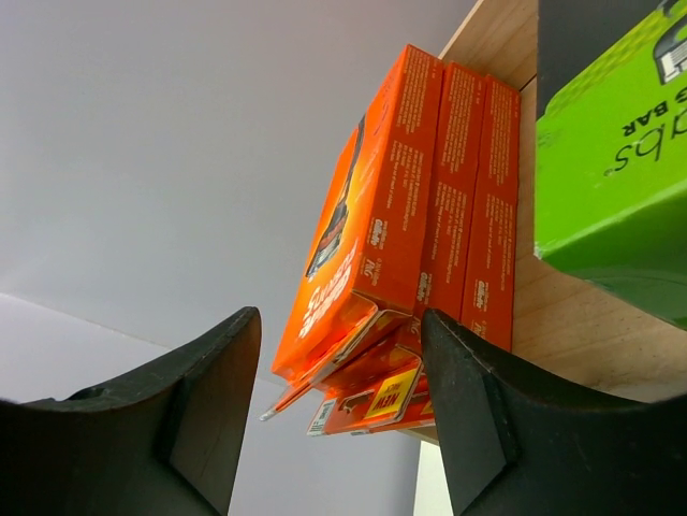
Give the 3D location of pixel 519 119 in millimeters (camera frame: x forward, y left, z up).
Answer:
(244, -103, 79)

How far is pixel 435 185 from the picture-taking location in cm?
19.5

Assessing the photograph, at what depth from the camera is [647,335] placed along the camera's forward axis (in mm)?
123

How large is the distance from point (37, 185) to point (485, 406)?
23.76 inches

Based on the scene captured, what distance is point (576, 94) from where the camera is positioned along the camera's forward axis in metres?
0.105

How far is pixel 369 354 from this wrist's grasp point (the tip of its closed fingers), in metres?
0.034

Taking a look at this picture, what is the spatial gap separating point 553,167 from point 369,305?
0.072 m

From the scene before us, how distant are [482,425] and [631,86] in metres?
0.078

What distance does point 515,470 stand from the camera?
0.067 meters

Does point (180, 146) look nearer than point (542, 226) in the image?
No

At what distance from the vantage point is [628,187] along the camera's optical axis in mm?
79

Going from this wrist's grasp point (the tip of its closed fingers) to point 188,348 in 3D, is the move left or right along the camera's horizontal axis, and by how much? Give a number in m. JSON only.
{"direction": "left", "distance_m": 0.034}

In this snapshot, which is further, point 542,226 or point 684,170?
point 542,226

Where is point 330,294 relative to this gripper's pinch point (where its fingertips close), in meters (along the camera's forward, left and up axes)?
(0.031, 0.002, 0.003)

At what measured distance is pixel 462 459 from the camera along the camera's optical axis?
0.098m

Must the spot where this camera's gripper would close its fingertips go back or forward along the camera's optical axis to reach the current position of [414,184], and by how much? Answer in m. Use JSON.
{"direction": "forward", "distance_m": 0.033}

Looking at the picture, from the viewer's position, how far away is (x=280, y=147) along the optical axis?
1.354 ft

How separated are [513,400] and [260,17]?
338mm

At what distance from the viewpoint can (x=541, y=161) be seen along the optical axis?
107 millimetres

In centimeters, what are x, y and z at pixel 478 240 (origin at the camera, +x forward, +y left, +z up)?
(19.0, -6.2, 0.7)

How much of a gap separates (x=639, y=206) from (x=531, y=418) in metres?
0.044

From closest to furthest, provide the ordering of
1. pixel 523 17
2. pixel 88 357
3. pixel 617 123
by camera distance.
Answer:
1. pixel 617 123
2. pixel 523 17
3. pixel 88 357

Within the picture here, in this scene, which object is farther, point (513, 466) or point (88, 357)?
point (88, 357)

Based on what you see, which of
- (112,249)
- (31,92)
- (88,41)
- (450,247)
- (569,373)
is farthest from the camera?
(112,249)

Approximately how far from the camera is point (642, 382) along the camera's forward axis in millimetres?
119

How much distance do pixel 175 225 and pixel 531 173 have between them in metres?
0.446

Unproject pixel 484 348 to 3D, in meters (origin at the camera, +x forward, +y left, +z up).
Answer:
(0.101, -0.034, -0.022)
